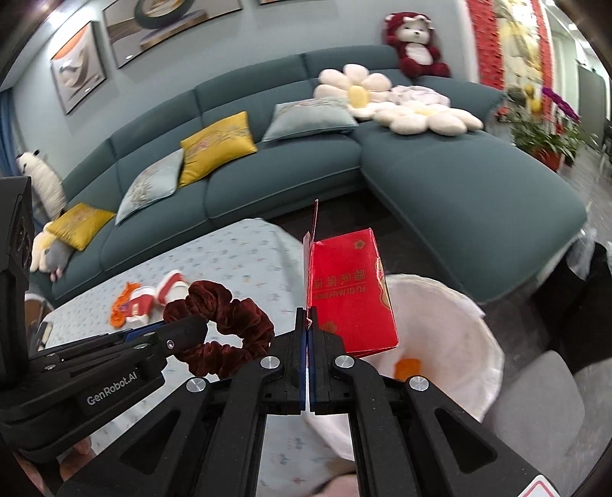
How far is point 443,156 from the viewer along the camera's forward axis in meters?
0.641

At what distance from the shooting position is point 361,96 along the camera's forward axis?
1158 mm

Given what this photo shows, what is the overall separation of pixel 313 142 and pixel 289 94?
561 millimetres

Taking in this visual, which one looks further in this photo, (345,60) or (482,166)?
(345,60)

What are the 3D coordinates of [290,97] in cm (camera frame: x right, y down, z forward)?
(-10.0, -96.6, 119.5)

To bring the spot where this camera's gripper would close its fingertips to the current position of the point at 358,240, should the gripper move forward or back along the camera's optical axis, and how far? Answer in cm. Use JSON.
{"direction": "forward", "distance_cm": 2.0}

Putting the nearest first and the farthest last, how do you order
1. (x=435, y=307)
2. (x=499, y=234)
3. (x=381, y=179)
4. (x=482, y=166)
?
(x=435, y=307), (x=499, y=234), (x=482, y=166), (x=381, y=179)

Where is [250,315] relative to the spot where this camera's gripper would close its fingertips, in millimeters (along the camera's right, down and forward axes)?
(-37, 0, 16)

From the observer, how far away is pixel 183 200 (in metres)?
0.935

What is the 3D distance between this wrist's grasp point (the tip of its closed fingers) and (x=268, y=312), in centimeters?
25.3

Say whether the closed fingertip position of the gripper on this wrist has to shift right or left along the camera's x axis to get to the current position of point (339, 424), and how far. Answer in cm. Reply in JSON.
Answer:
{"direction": "right", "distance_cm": 3.4}

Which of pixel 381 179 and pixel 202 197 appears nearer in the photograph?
pixel 381 179

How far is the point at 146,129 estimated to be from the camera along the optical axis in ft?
3.687

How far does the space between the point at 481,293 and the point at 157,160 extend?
168.1 cm

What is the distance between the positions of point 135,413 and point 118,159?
66.20 inches

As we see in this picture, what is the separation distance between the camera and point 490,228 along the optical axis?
0.430 meters

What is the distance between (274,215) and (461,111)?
0.991 meters

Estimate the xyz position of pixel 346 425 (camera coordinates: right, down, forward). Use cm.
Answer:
(4.4, 19.2, 21.9)

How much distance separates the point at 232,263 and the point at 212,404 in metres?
0.431

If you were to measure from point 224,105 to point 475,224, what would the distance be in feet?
4.731

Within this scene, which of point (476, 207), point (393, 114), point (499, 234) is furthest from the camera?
point (393, 114)

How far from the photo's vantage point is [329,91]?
112.6 cm

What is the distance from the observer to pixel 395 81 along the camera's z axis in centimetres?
117.4

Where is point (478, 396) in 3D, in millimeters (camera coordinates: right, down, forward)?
(198, 161, 184)

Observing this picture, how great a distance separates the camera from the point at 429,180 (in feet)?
1.948

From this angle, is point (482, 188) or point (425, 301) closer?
point (425, 301)

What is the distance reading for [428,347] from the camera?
0.369m
